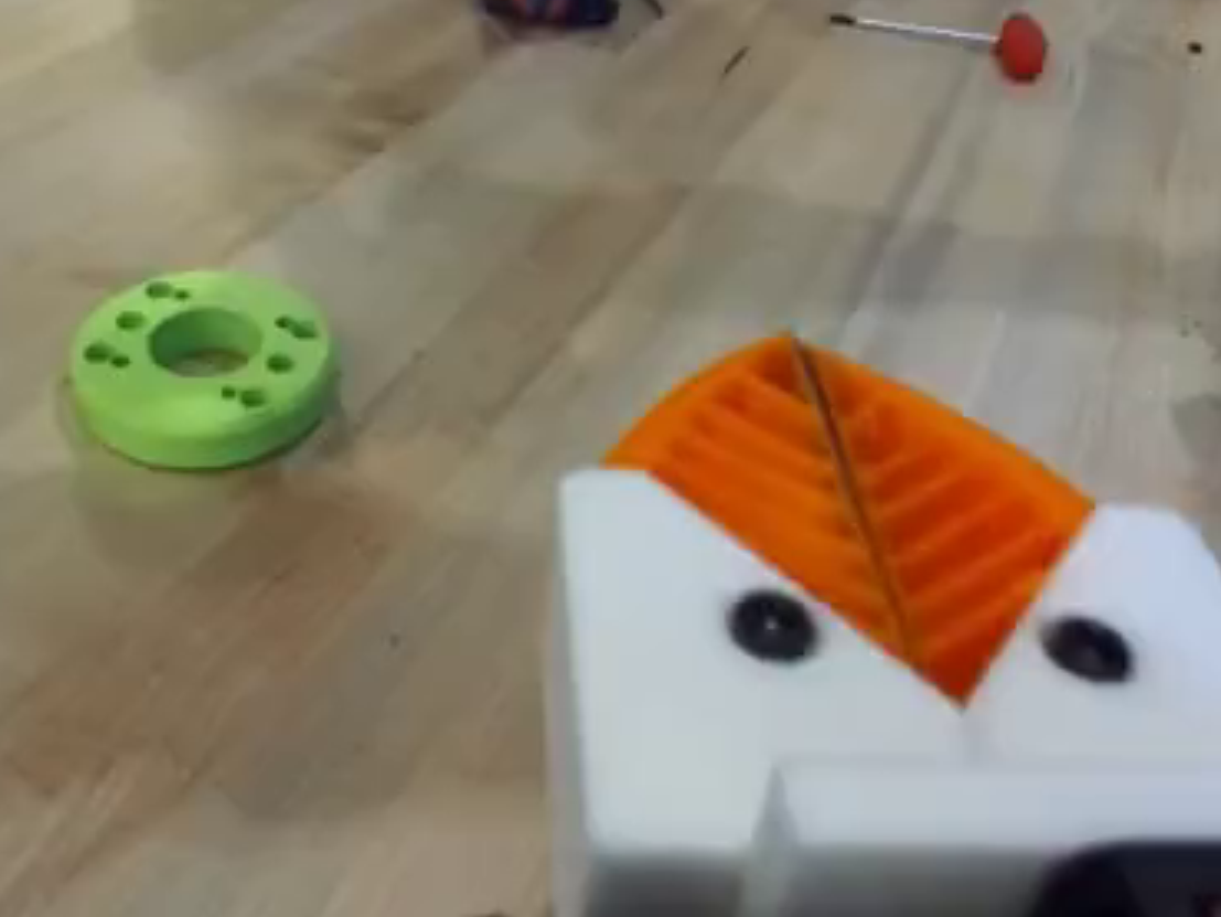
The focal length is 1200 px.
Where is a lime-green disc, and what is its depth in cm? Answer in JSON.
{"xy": [200, 352], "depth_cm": 43.5}
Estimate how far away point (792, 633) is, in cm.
11.1
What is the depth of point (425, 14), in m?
0.698
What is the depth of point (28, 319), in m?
0.447
